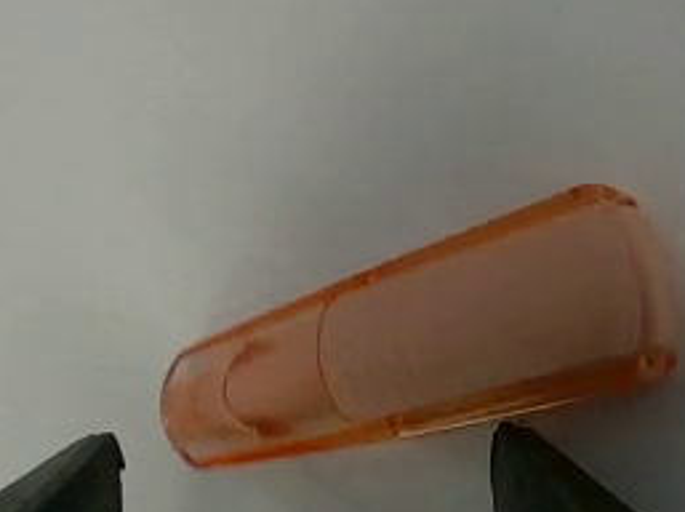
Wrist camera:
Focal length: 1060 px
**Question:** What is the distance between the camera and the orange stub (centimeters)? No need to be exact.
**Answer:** 14 cm.

